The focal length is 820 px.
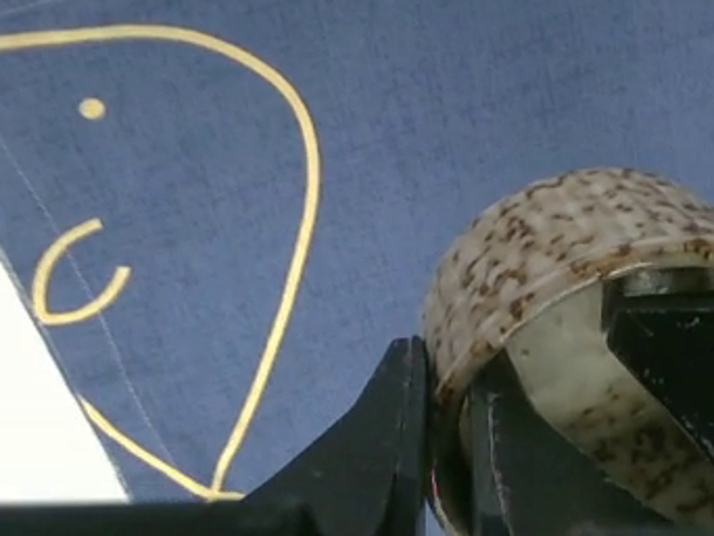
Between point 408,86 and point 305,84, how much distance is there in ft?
0.110

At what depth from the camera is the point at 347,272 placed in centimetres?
29.2

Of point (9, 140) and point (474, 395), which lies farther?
point (9, 140)

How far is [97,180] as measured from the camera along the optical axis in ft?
0.877

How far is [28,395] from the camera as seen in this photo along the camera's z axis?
0.296m

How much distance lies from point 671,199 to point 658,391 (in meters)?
0.034

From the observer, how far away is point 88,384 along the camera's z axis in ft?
0.969

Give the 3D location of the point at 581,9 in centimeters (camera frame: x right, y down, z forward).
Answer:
(7.5, -8.6, 26.3)

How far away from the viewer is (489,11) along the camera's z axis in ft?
0.854

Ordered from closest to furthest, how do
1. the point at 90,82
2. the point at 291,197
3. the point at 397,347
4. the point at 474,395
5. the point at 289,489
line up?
the point at 289,489
the point at 474,395
the point at 397,347
the point at 90,82
the point at 291,197

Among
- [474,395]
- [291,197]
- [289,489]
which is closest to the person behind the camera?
[289,489]

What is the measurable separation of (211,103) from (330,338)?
0.310ft

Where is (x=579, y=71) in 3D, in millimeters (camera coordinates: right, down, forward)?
(76, -67, 272)

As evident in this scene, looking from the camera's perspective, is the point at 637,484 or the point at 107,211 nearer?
the point at 637,484

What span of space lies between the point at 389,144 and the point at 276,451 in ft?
0.413

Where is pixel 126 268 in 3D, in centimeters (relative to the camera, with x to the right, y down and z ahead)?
(-7.6, 0.0, 28.1)

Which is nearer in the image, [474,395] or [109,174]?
[474,395]

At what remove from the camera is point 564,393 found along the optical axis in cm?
16.2

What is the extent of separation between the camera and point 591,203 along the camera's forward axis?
0.414 ft

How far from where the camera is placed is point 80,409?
11.89 inches

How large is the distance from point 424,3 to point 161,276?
126 mm

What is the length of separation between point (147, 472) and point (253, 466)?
39 mm

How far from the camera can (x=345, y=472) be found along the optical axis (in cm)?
8.6
